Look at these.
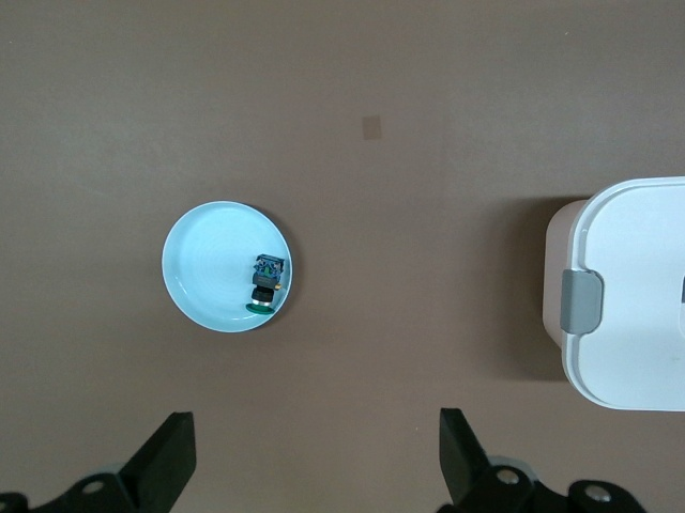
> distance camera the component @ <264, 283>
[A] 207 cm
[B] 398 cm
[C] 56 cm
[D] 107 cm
[C] 56 cm
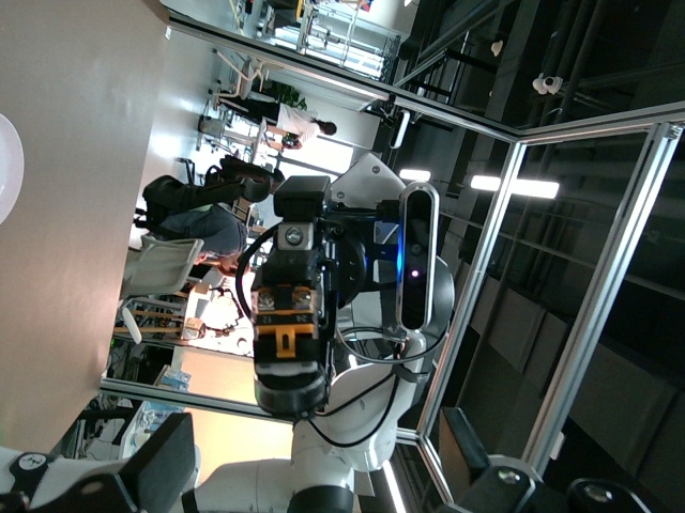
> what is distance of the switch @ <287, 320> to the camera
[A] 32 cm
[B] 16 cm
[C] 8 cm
[A] 32 cm
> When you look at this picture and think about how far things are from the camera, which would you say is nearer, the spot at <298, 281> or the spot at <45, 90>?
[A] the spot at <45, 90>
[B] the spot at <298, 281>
[B] the spot at <298, 281>
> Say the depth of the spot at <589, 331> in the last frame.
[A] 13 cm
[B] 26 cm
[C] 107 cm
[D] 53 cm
[C] 107 cm
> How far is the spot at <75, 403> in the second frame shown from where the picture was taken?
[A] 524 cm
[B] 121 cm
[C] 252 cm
[B] 121 cm
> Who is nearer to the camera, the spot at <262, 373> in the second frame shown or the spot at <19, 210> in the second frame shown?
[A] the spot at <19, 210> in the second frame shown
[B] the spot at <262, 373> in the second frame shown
[B] the spot at <262, 373> in the second frame shown
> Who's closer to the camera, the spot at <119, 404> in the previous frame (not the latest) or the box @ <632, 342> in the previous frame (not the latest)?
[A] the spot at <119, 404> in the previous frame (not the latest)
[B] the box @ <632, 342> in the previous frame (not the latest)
[B] the box @ <632, 342> in the previous frame (not the latest)
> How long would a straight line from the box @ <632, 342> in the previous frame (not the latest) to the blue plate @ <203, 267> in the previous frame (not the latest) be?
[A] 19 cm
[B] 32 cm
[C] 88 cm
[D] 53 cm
[D] 53 cm
